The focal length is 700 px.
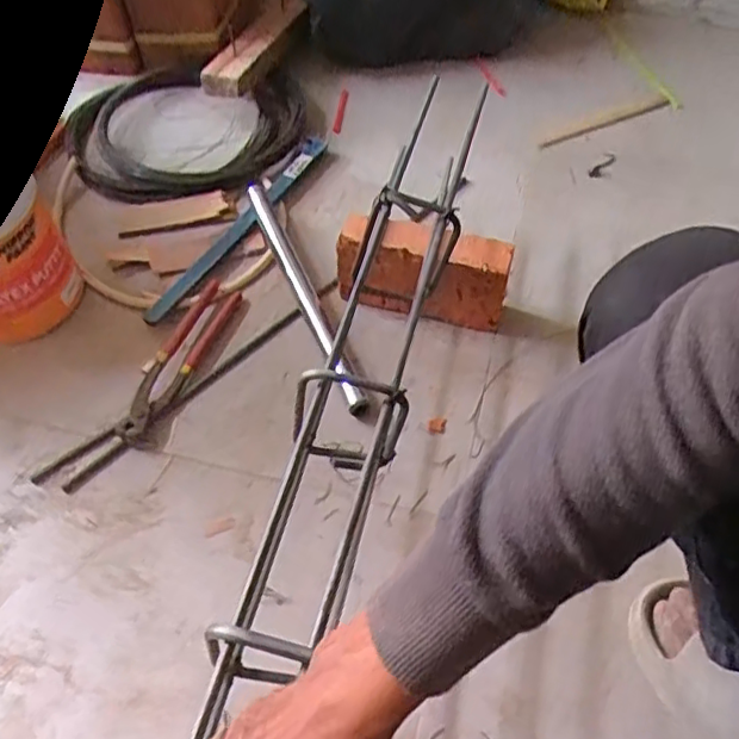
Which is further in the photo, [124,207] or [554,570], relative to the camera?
[124,207]

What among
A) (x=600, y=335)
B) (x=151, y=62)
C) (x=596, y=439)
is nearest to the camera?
(x=596, y=439)

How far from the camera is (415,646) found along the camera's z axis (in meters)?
0.296

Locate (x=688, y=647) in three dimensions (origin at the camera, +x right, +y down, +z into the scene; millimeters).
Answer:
(248, 216, 547)

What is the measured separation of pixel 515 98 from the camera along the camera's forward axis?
3.563ft

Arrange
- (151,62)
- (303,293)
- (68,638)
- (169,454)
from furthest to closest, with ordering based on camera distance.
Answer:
(151,62), (303,293), (169,454), (68,638)

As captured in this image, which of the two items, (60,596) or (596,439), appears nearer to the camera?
(596,439)

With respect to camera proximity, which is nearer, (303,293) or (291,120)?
(303,293)

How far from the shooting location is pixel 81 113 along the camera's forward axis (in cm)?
100.6

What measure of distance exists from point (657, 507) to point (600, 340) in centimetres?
12.2

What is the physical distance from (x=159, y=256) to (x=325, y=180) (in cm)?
25.4

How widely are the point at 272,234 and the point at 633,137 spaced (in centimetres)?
50.4

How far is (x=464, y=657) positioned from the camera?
296 mm

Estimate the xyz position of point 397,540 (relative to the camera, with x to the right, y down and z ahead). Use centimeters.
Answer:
(2.6, 15.9, 65.7)

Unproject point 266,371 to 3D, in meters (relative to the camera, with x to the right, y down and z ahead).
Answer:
(-0.112, 0.002, 0.764)

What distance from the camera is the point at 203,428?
72.4cm

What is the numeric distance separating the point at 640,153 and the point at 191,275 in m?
0.619

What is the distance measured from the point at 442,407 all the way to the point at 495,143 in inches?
17.00

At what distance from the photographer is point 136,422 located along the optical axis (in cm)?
71.3

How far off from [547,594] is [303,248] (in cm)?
64.8

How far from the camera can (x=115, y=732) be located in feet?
1.842

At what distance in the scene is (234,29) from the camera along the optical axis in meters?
1.013

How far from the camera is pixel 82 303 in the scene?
82.6 cm
